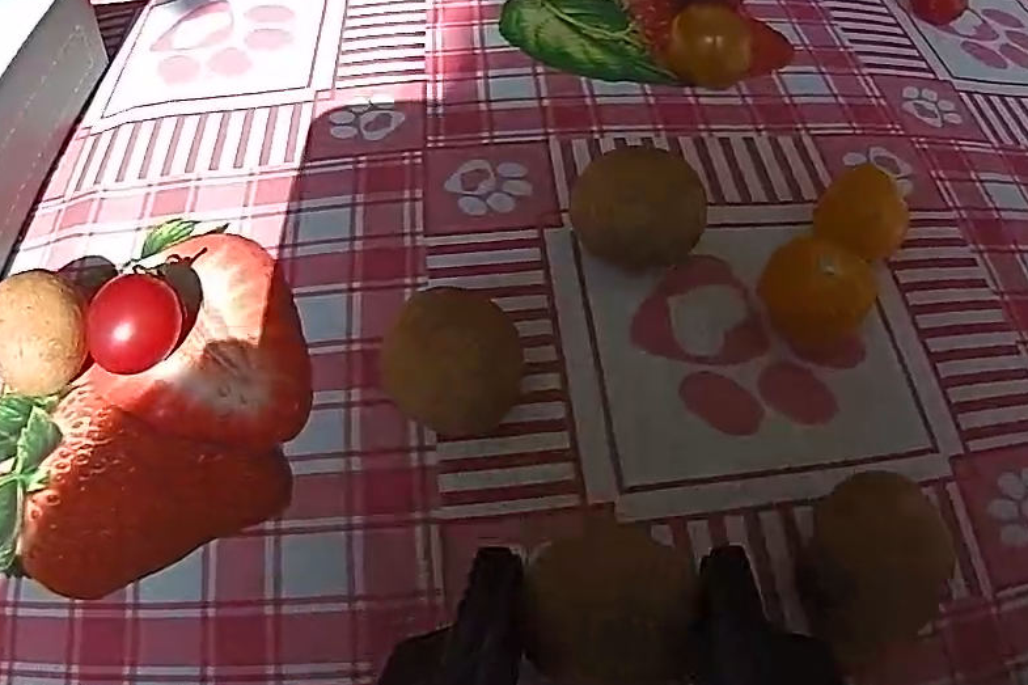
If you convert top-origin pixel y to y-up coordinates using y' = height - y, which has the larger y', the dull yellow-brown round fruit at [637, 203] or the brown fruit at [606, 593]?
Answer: the dull yellow-brown round fruit
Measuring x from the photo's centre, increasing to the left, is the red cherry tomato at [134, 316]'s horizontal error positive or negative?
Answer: positive
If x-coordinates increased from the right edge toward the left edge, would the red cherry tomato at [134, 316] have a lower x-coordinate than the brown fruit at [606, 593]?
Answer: no
